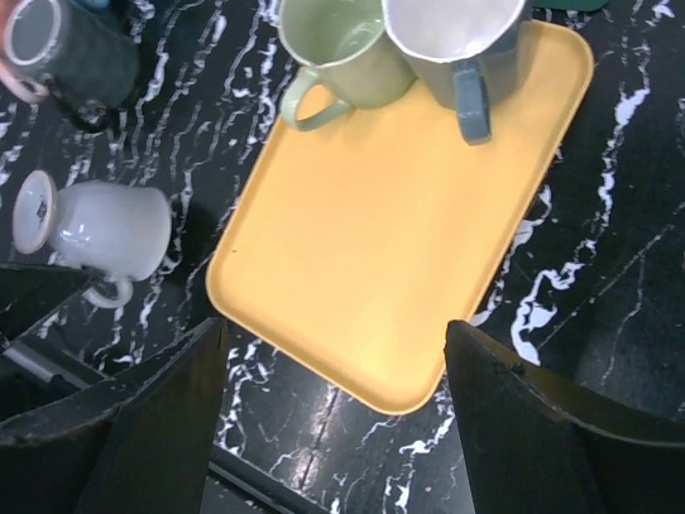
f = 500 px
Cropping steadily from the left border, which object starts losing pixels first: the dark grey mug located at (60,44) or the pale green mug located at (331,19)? The dark grey mug
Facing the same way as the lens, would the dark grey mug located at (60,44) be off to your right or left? Left
